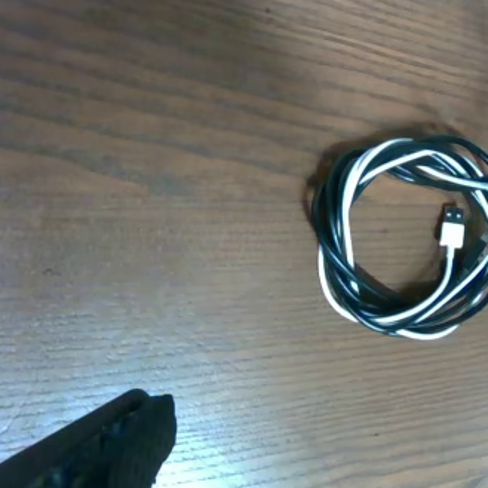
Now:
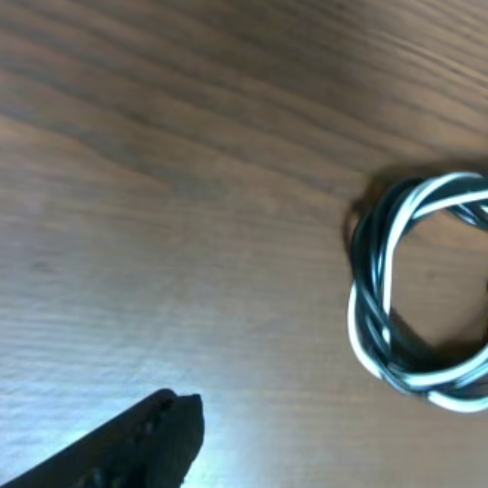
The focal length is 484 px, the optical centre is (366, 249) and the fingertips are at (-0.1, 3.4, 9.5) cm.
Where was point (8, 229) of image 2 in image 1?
[16, 243]
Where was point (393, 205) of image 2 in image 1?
[342, 175]
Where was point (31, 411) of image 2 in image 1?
[65, 395]
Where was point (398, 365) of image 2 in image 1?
[369, 310]
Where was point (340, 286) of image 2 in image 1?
[308, 251]
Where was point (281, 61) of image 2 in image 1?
[225, 66]
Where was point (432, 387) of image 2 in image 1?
[401, 325]
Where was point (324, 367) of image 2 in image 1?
[307, 321]
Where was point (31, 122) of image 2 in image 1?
[19, 148]
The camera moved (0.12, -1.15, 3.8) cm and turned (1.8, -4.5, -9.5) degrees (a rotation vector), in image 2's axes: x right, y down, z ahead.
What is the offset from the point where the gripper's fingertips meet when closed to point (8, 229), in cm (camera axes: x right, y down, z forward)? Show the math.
In image 1: (16, 243)
Lens distortion: small
Without the rotation = (16, 243) rotated by (-1.8, 4.5, 9.5) degrees = (75, 206)
Shift in x = 75 - 8 = 67 px
Pixels from centre = 75 - 366 = -291 px
Depth = (focal length * move right - pixels from centre * move ahead) / shift = (484 * 0.12 - (-291) * 3.8) / 67 = (58.08 - (-1105.8)) / 67 = 1163.88 / 67 = 17.4 cm
Right of the camera: about -13.1 cm
Down from the camera: about -0.8 cm
From the fingertips = (right, down, depth) - fingertips = (-13.1, -0.8, 17.4) - (-0.1, 3.4, 9.5) = (-13.0, -4.2, 7.9) cm
Would closing now pinch that exact spot? no
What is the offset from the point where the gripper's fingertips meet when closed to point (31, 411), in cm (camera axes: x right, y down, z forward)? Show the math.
In image 1: (65, 395)
Lens distortion: small
Without the rotation = (65, 395) rotated by (-1.8, 4.5, 9.5) degrees = (93, 358)
Shift in x = 93 - 31 = 62 px
Pixels from centre = 93 - 366 = -273 px
Depth = (focal length * move right - pixels from centre * move ahead) / shift = (484 * 0.12 - (-273) * 3.8) / 62 = (58.08 - (-1037.4)) / 62 = 1095.48 / 62 = 17.7 cm
Right of the camera: about -12.4 cm
Down from the camera: about 6.0 cm
From the fingertips = (right, down, depth) - fingertips = (-12.4, 6.0, 17.7) - (-0.1, 3.4, 9.5) = (-12.3, 2.6, 8.2) cm
Would closing now pinch that exact spot? no
